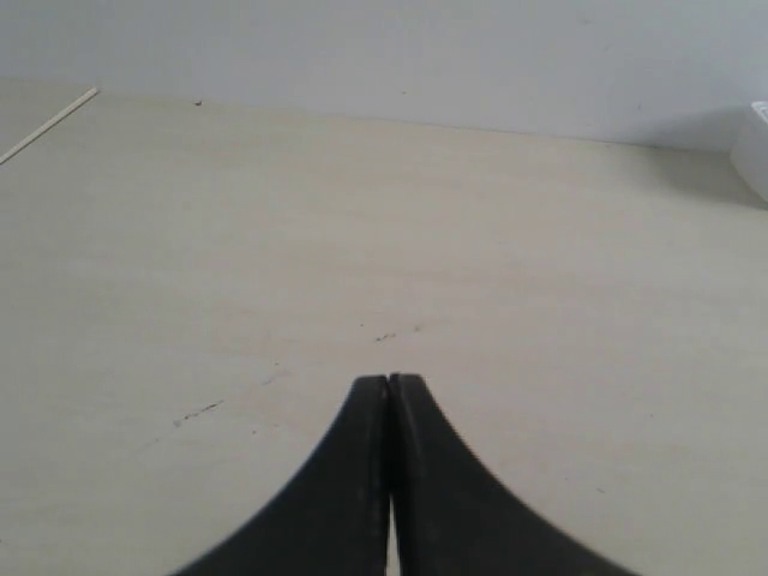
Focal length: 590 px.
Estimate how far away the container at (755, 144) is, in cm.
64.2
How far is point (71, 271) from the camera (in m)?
0.418
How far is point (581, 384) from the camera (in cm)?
36.3
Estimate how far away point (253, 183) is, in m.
0.539
